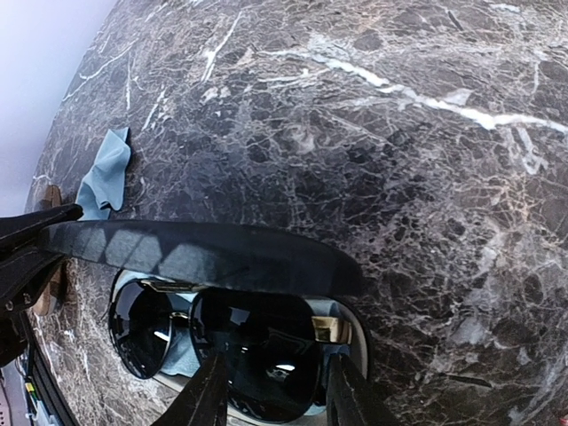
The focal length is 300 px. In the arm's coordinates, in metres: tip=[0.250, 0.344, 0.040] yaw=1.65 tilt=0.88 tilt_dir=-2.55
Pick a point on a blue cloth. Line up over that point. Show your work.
Blue cloth: at (101, 190)
Spot straight below the gripper: (277, 368)
Gap right in the picture ~ -0.169 m
Gap up in the picture ~ 0.103 m
Picture right, in the arm's axes = (cos(yaw), sin(yaw)) = (cos(1.65), sin(1.65)) = (-0.079, 0.997)
Picture up, in the arm's axes = (-sin(yaw), cos(yaw)) = (-0.997, -0.079)
Move = gap right * picture right + gap up * picture up = -0.169 * (-0.079, 0.997) + 0.103 * (-0.997, -0.079) = (-0.089, -0.177) m
Target = tip + move = (0.250, 0.344) + (-0.089, -0.177) = (0.161, 0.167) m
Distance to move = sqrt((-0.089)**2 + (-0.177)**2) = 0.198 m
Already lined up (within 0.02 m)? 0.198 >= 0.02, so no
